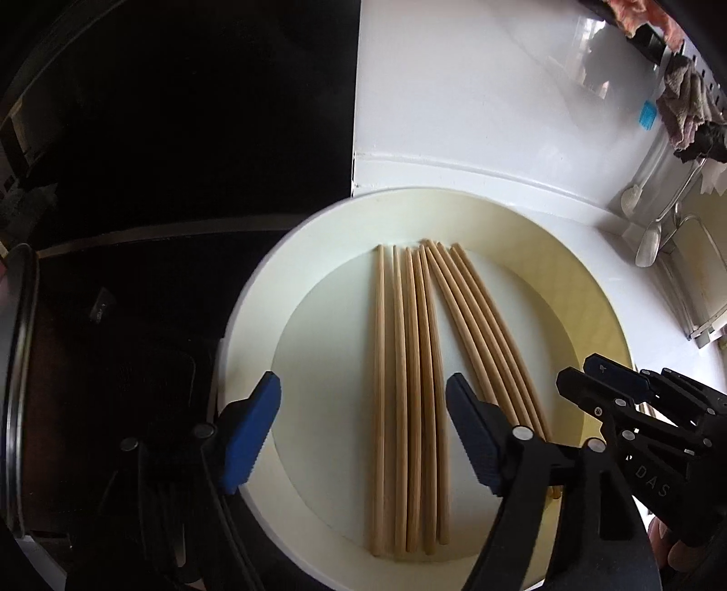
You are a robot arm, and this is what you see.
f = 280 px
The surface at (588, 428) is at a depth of 15.8 centimeters.
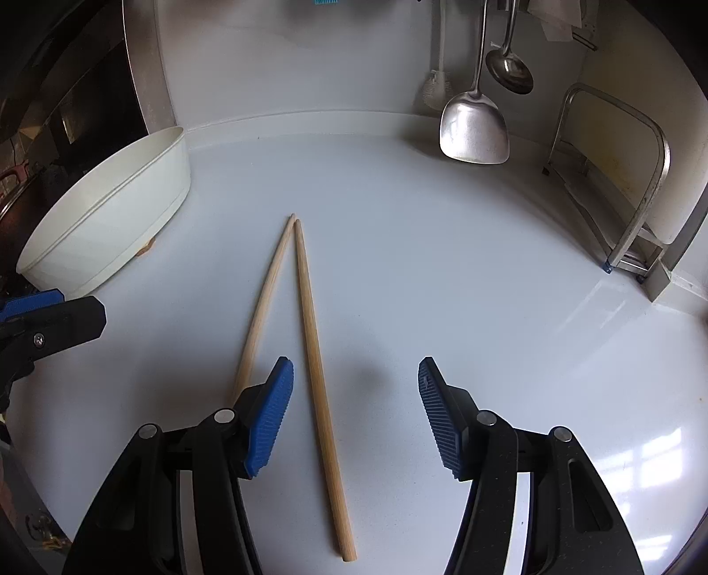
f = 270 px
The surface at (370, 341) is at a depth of 15.7 centimeters.
